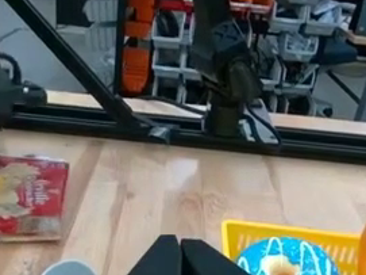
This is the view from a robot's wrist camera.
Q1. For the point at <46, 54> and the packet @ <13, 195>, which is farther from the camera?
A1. The point at <46, 54> is the farther one.

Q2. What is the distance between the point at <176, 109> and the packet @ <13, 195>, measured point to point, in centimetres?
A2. 36.5 cm or so.

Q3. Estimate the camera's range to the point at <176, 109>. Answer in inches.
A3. 29.8 in or so.

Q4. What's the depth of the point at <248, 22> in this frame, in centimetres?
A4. Looks like 216.9 cm.

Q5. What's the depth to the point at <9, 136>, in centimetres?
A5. The point at <9, 136> sits about 61.2 cm away.

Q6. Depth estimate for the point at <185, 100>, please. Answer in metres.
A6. Roughly 2.239 m from the viewpoint.

